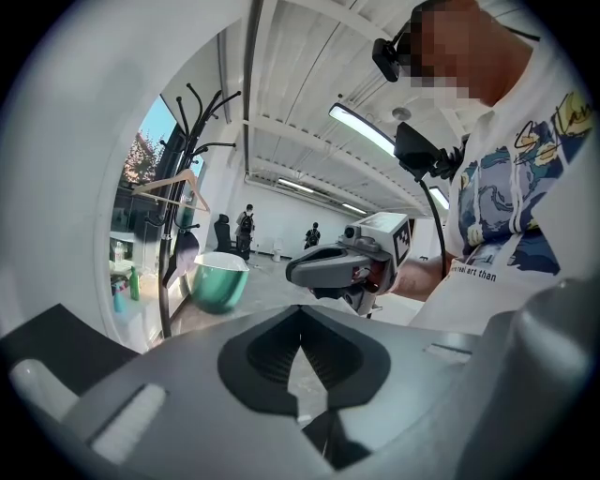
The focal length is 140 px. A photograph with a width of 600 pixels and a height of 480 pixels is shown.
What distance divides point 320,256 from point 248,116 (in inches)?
96.16

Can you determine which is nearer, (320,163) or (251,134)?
(251,134)

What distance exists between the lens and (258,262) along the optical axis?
12.379 feet

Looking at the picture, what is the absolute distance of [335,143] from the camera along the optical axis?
2167 mm

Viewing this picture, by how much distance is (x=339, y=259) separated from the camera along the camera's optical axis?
176mm

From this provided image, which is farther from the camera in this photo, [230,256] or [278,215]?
[278,215]

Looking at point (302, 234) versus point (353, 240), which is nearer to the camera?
point (353, 240)

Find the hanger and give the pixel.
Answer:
(172, 188)

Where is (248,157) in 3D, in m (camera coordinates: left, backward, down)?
(1.187, -2.949, -1.875)

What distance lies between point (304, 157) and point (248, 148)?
3.884 feet

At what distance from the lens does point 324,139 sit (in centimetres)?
211.6

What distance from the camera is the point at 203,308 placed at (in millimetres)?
1293

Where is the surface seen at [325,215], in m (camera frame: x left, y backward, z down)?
(-0.881, -4.756, -0.758)

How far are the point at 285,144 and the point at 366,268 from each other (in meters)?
2.994

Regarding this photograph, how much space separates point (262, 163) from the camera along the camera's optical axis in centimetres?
336.3

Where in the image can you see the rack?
[164,274]

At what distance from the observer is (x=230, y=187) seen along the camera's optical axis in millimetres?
2538

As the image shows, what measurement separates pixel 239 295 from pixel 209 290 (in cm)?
35.5

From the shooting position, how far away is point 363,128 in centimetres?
131.8
